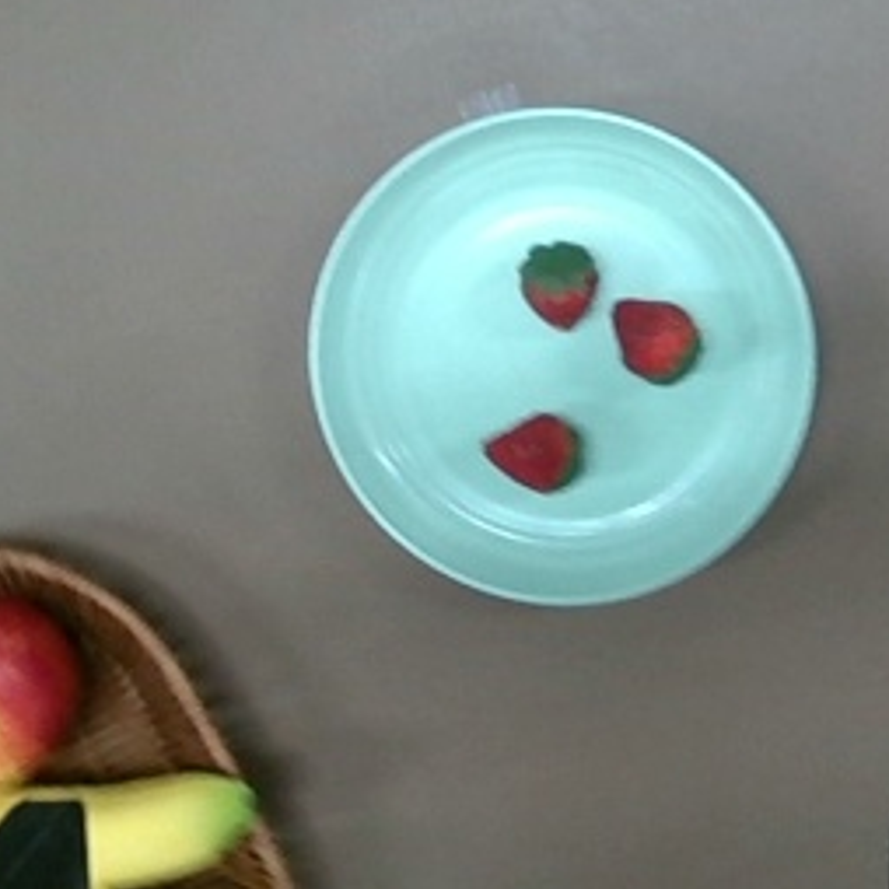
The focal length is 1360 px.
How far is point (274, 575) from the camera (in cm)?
57.5
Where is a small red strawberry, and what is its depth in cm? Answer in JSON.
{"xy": [659, 341], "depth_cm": 52.3}
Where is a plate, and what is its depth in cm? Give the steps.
Location: (425, 348)
Edge pixels: (309, 357), (813, 357)
Size in pixels = 813 - 309 = 504 px
Actual size: about 19.7 cm
Distance from the camera = focal length * actual size / size in pixels = 1360 * 19.7 / 504 = 53.2 cm
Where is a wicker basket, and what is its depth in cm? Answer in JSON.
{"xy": [145, 722], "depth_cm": 57.4}
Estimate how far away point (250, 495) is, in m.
0.571
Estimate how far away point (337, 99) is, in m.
0.544
